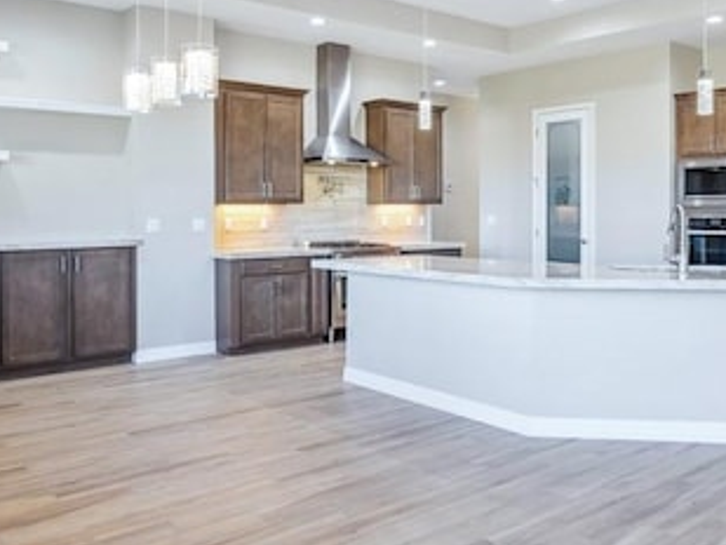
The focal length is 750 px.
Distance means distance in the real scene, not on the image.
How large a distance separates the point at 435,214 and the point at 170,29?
5570 millimetres

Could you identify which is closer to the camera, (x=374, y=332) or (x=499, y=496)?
(x=499, y=496)

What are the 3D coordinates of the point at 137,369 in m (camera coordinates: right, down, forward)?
(-1.76, 0.75, 5.92)

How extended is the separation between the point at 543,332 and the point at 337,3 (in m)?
3.61

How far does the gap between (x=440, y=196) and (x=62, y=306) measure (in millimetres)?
4290

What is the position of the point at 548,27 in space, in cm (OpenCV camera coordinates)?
(185, -246, 738)

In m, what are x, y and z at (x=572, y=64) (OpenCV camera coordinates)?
(2.23, -2.24, 7.95)

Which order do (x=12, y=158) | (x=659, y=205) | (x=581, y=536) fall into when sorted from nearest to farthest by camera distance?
(x=581, y=536) < (x=12, y=158) < (x=659, y=205)

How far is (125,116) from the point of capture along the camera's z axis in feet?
20.2

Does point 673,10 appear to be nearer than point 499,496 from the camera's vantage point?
No

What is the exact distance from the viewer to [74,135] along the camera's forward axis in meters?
6.04

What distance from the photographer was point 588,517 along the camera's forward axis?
3201 millimetres

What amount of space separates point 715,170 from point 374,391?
4.11 meters

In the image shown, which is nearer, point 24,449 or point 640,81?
point 24,449

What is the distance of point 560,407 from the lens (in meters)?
4.26

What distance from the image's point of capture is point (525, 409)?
4.30 meters

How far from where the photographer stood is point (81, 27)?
596 cm

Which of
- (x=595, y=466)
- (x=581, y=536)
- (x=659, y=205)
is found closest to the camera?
(x=581, y=536)

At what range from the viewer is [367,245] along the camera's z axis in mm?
7588

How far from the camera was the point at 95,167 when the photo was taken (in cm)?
618

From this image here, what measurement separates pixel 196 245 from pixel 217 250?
0.33 m

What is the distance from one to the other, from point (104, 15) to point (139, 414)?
3.42 m

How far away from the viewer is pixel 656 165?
7.35 metres
